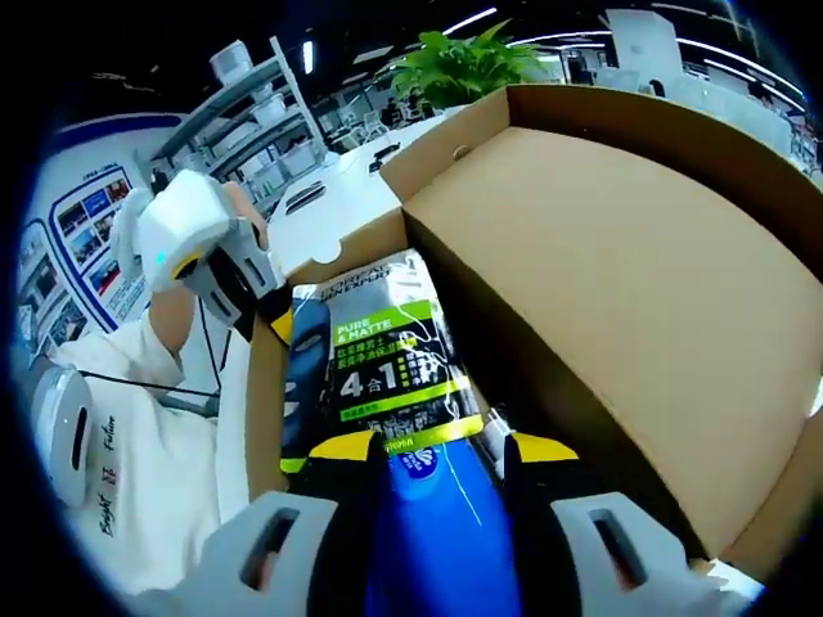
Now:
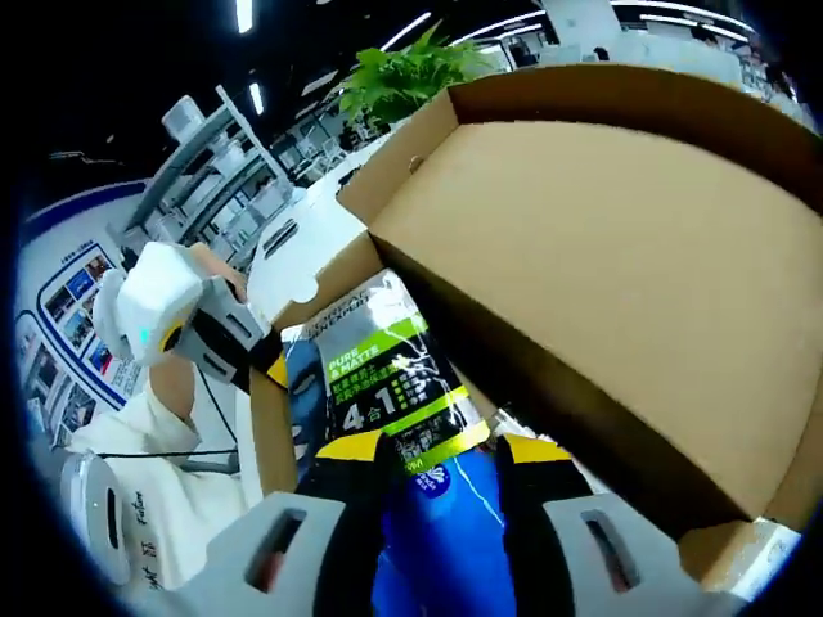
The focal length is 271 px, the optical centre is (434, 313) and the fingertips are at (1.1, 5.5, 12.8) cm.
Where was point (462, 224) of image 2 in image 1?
[498, 220]
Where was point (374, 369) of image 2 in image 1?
[382, 343]
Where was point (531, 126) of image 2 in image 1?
[578, 143]
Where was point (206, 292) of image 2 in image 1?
[230, 231]
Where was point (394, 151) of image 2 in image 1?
[443, 135]
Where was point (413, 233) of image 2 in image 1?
[447, 219]
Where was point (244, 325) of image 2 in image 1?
[260, 272]
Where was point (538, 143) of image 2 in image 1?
[582, 160]
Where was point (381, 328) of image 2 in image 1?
[395, 304]
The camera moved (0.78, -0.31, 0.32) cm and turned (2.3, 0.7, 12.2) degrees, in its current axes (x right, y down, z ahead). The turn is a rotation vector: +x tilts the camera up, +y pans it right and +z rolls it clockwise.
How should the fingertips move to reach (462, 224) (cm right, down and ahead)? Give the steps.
In image 1: (498, 220)
Lens distortion: too large to triangulate
Depth by eye ≈ 14.5 cm
Right of the camera ≈ 1.5 cm
Down from the camera ≈ -5.0 cm
From the fingertips = (right, down, depth) - fingertips = (1.5, -5.0, 14.5) - (1.1, 5.5, 12.8) = (0.4, -10.5, 1.7) cm
If I closed now, would that point be between the fingertips? no
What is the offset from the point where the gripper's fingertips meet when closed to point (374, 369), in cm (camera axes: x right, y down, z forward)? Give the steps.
In image 1: (382, 343)
Lens distortion: too large to triangulate
Depth by eye ≈ 16.0 cm
Right of the camera ≈ -3.7 cm
Down from the camera ≈ 3.4 cm
From the fingertips = (right, down, depth) - fingertips = (-3.7, 3.4, 16.0) - (1.1, 5.5, 12.8) = (-4.8, -2.1, 3.2) cm
If I closed now, would that point be between the fingertips? no
